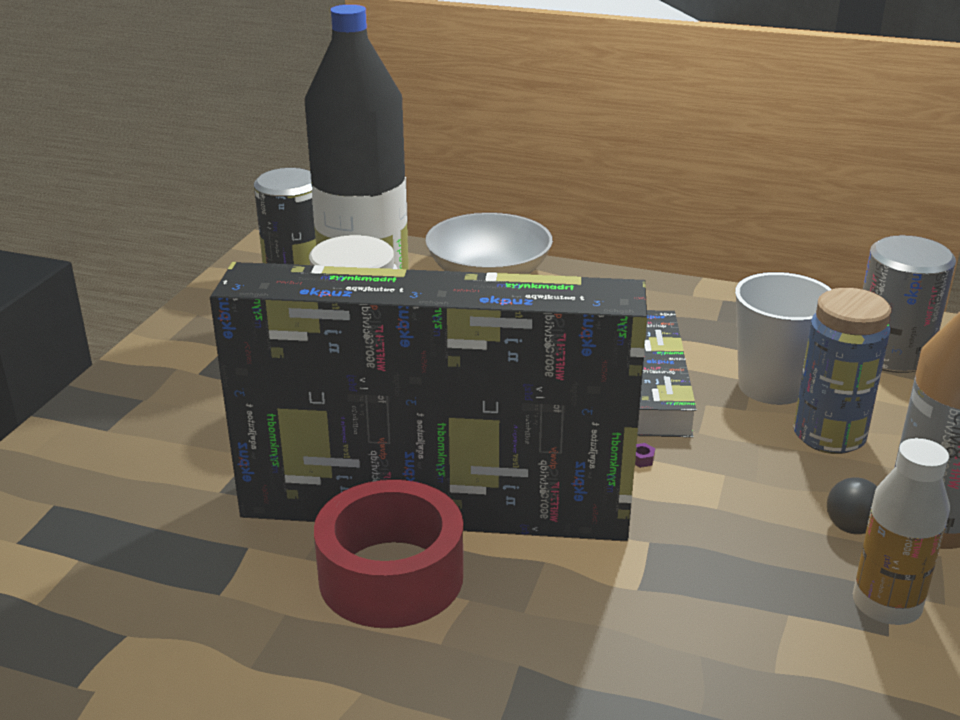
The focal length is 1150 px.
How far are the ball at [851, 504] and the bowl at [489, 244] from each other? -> 56.0 cm.
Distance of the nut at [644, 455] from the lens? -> 94.1 cm.
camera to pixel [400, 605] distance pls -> 77.6 cm.
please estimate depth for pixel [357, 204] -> 104.0 cm.
